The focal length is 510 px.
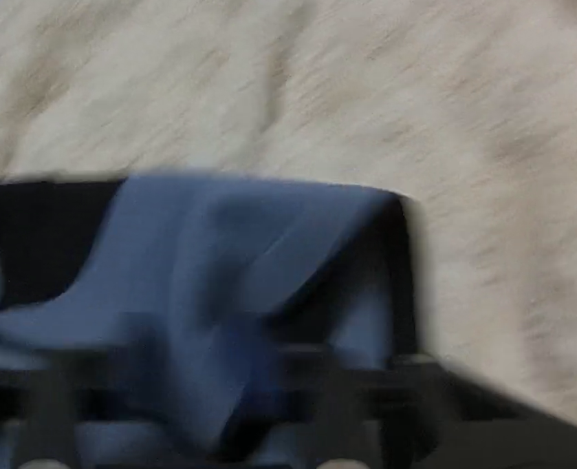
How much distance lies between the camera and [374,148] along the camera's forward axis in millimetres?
232

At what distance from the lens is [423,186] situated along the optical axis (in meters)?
0.214

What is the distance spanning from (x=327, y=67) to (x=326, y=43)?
0.023 m

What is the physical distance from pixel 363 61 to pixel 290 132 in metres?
0.062

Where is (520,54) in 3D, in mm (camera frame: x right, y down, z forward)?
(119, -86, 227)

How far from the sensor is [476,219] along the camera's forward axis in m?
0.200

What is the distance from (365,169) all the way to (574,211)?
0.311ft

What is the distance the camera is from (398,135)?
0.235 meters

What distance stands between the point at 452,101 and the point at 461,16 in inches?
2.70

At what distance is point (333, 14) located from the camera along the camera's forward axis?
30.1 cm

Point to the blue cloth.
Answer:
(184,249)

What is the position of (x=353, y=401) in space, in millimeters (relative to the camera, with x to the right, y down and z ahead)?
(11, 26, 78)

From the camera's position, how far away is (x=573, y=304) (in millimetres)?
155

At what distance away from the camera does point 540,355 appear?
0.156m

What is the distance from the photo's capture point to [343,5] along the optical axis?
12.01 inches
